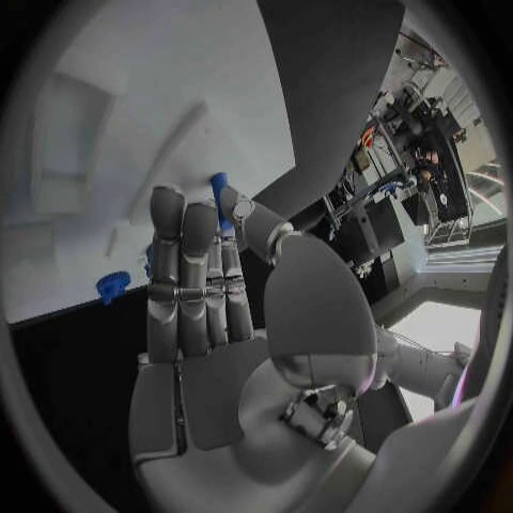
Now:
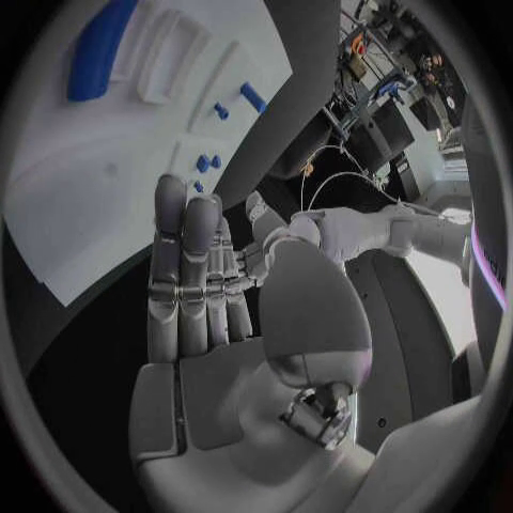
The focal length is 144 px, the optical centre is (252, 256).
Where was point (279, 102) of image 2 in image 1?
[272, 191]
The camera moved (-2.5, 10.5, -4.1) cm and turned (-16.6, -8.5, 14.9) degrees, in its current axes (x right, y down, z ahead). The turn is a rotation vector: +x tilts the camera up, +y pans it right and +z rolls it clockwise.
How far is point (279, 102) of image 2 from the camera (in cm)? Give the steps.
Same point in image 1: (272, 191)
Lens distortion: too large to triangulate
Depth by eye ≈ 25.2 cm
